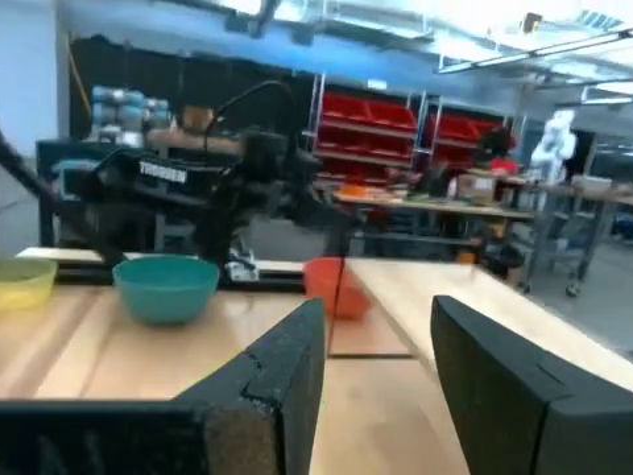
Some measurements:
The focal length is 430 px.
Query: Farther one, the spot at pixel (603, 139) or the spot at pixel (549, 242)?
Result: the spot at pixel (603, 139)
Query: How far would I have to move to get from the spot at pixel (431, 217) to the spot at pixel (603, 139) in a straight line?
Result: 3.19 metres
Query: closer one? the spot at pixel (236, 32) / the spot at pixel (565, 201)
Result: the spot at pixel (565, 201)
